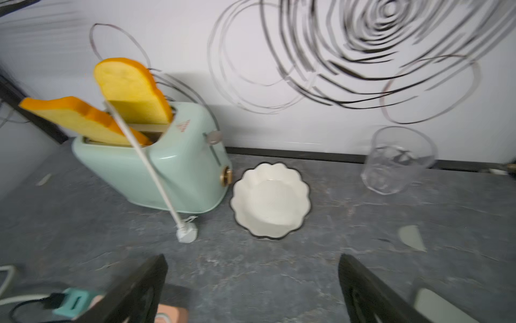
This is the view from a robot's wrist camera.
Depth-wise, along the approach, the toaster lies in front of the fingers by 16.5 centimeters.
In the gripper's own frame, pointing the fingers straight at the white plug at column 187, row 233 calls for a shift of 11.4 centimeters left and 15.2 centimeters down.
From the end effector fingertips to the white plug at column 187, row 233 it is 24.8 centimeters.
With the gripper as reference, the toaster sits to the left.
